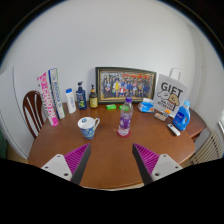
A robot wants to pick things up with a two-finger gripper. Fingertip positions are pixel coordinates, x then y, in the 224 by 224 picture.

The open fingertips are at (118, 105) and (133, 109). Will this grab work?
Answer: No

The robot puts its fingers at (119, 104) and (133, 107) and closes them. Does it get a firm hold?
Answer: No

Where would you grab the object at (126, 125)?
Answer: [[122, 103], [134, 104]]

